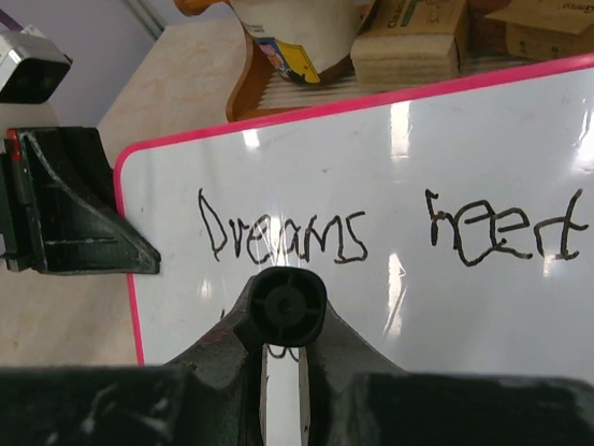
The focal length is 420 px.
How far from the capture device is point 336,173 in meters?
0.225

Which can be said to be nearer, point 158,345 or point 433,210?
point 433,210

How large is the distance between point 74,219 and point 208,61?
1.493 feet

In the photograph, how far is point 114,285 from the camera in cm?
49.7

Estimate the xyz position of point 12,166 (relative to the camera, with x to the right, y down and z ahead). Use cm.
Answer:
(-18.9, -3.8, 27.8)

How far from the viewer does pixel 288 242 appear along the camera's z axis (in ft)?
0.794

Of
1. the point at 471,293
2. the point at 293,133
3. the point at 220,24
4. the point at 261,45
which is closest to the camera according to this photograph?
the point at 471,293

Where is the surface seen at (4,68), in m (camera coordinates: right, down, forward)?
(-0.187, -0.099, 0.268)

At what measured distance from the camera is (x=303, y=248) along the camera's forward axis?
0.238m

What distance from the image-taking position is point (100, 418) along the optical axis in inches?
1.24

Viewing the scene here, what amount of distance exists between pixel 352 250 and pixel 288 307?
141 mm

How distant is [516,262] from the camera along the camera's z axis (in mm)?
189

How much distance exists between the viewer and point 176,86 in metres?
0.672

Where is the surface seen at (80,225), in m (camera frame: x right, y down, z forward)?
(-0.151, 0.001, 0.292)

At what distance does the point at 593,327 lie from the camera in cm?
17.7

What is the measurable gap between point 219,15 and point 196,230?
1.932 ft

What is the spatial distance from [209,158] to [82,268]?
0.126 metres

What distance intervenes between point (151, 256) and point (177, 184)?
0.175 ft

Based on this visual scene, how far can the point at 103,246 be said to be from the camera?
0.293 m

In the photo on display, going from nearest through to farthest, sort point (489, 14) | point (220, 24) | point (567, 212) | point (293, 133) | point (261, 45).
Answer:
point (567, 212)
point (293, 133)
point (489, 14)
point (261, 45)
point (220, 24)

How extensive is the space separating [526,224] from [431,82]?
0.860 ft

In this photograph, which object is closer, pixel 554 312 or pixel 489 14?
pixel 554 312

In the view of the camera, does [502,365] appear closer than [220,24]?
Yes
